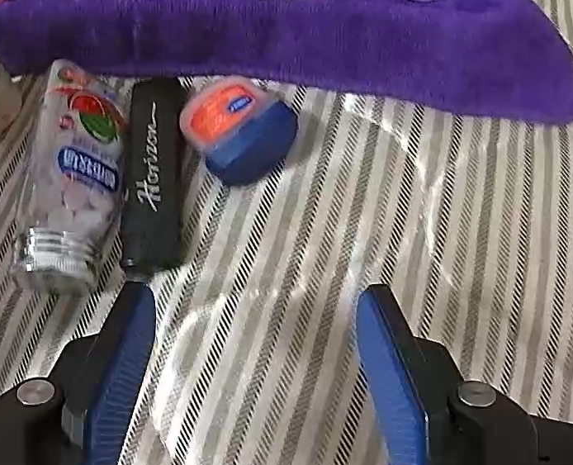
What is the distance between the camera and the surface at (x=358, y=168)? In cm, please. Roughly 18.4 centimetres
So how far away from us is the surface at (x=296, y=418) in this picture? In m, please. Roughly 0.153 metres
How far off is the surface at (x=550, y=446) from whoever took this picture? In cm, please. Roughly 7.4 centimetres
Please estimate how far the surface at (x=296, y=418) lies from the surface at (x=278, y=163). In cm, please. Roughly 9.0 centimetres
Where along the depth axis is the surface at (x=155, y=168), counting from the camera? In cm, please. Roughly 17.7 centimetres
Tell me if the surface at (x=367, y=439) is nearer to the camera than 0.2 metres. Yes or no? Yes
